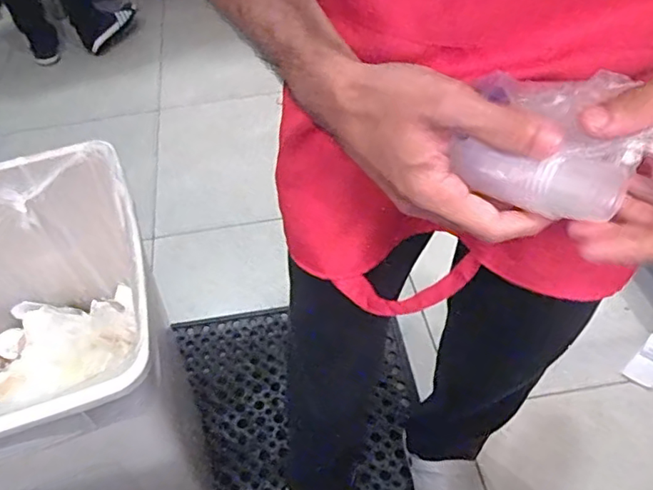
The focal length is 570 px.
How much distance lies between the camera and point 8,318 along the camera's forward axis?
82.3 centimetres

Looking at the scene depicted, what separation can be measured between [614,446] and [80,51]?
7.878ft

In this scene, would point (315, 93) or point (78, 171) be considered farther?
point (78, 171)

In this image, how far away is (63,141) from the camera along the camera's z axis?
2025 millimetres

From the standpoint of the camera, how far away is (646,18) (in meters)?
0.388

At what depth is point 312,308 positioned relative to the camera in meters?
1.262

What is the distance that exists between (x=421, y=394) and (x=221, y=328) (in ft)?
1.520

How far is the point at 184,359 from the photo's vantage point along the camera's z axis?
1.202m

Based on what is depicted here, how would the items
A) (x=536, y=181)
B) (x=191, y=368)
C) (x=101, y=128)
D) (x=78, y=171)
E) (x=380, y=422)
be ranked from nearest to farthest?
1. (x=536, y=181)
2. (x=78, y=171)
3. (x=380, y=422)
4. (x=191, y=368)
5. (x=101, y=128)

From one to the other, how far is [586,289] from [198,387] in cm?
84.8

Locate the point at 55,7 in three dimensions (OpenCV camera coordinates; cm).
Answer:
(-113.9, -99.1, 237.1)

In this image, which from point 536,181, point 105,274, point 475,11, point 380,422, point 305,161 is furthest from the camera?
point 380,422

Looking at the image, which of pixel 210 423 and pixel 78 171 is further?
pixel 210 423

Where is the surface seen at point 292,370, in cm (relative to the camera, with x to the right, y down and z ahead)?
(-7.1, 26.2, 116.4)

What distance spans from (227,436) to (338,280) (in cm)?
65.0

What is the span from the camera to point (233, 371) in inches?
46.90

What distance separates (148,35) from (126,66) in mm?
262

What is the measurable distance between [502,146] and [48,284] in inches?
28.79

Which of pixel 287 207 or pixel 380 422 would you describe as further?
pixel 380 422

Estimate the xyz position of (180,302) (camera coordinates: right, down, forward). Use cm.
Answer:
(-36.0, 14.1, 136.2)

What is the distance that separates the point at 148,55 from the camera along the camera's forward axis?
7.823 ft

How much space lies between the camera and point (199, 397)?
1.147 meters

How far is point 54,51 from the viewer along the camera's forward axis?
2.382 m
